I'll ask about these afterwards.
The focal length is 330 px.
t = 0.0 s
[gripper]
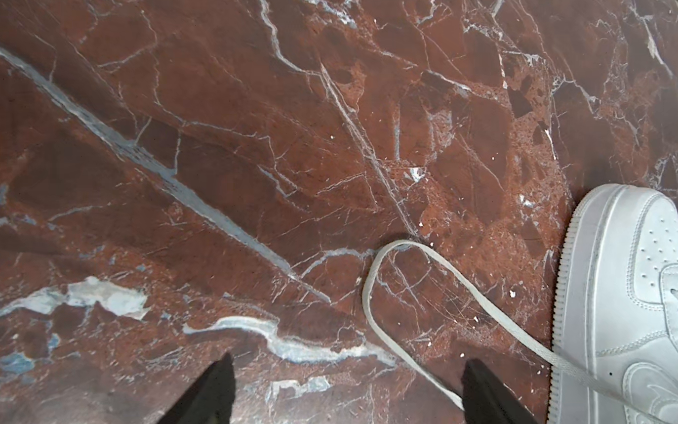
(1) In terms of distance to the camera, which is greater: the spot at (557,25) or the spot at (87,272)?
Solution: spot at (557,25)
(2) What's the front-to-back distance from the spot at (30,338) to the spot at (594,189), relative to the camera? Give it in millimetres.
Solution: 158
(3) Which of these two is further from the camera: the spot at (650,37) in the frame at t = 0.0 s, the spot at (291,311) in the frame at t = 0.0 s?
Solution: spot at (650,37) in the frame at t = 0.0 s
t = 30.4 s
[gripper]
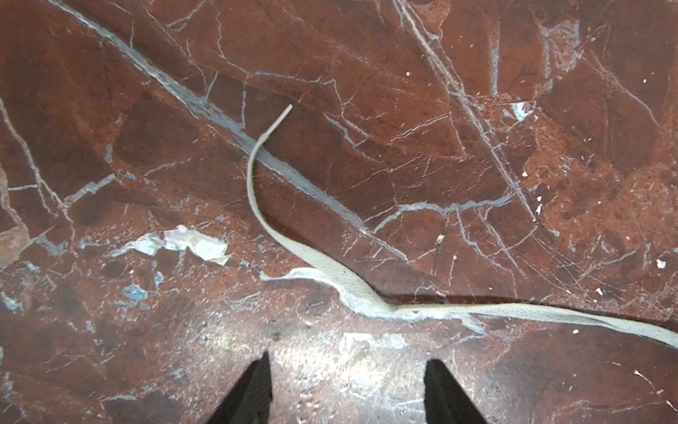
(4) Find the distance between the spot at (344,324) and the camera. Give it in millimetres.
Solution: 182
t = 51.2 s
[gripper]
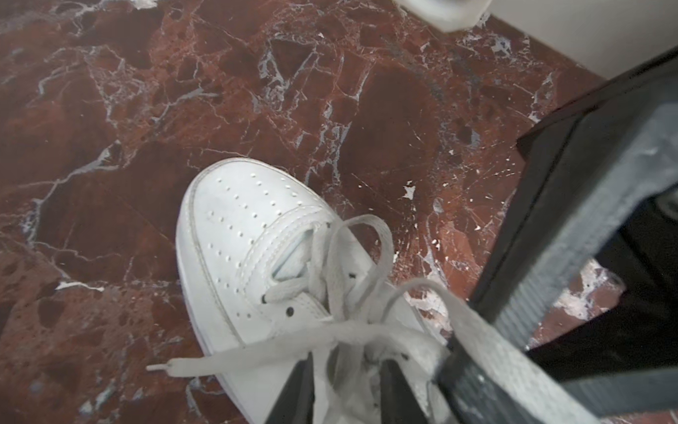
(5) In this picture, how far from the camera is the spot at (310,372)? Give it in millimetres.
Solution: 91
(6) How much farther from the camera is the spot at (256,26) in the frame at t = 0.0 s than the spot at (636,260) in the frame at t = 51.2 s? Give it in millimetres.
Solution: 98
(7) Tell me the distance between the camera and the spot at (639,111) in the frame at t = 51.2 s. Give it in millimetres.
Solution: 65
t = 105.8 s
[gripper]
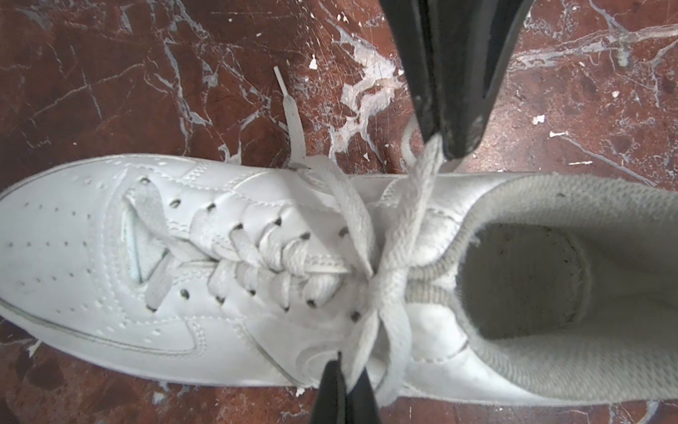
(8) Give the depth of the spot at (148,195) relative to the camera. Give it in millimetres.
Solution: 121
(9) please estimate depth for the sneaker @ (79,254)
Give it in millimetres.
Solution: 125
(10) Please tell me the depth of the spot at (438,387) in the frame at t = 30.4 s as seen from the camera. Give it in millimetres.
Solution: 83
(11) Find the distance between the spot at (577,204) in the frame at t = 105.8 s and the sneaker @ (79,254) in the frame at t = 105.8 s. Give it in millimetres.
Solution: 173
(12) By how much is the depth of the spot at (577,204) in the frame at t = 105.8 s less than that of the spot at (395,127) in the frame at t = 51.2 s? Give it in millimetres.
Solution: 167
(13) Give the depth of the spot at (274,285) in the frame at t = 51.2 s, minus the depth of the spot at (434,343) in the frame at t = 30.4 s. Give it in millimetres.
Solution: -37
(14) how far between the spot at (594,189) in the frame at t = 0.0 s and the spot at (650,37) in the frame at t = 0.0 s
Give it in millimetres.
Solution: 241
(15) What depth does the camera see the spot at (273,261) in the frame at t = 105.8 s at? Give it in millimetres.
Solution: 109
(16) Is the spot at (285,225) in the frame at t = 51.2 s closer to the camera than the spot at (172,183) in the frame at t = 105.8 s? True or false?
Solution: false
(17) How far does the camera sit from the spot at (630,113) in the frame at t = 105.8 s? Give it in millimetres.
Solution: 205
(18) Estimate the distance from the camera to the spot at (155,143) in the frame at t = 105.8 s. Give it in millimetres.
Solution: 189
